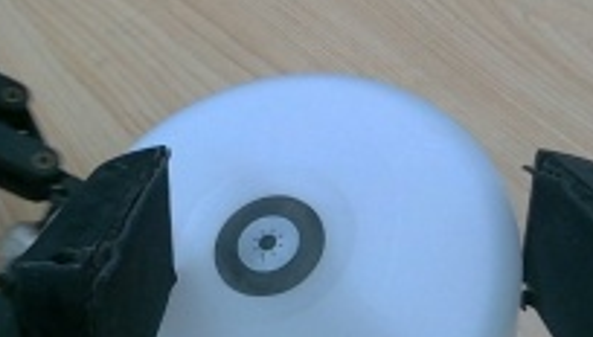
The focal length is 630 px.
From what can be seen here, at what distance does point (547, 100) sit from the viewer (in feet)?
0.86

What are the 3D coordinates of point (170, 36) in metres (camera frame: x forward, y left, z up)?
(0.345, 0.069, 0.073)

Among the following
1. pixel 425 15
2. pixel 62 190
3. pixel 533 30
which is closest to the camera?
pixel 62 190

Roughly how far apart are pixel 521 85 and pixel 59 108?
0.23 meters

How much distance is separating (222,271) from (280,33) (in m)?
0.24

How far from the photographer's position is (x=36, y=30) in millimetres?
380

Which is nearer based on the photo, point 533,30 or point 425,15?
point 533,30

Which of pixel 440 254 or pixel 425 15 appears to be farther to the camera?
pixel 425 15

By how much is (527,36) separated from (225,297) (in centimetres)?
23.7

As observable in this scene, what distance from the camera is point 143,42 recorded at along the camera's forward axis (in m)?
0.35

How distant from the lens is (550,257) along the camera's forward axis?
0.306ft

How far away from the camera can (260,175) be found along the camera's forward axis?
130 millimetres

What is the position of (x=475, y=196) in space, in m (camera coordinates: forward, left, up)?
(0.098, -0.028, -0.004)

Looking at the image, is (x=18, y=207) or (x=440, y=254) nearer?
(x=440, y=254)

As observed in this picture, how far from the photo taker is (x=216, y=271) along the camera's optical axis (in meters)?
0.11

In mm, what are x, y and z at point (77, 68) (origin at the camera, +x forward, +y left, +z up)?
(348, 121, 56)

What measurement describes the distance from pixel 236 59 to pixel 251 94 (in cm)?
19.1

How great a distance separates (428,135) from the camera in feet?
0.40

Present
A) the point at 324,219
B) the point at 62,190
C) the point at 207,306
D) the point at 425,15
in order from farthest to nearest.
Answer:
the point at 425,15, the point at 62,190, the point at 324,219, the point at 207,306

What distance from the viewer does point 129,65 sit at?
338mm

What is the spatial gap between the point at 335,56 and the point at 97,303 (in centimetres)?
25.1

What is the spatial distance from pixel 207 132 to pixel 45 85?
250mm

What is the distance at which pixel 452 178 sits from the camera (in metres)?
0.11
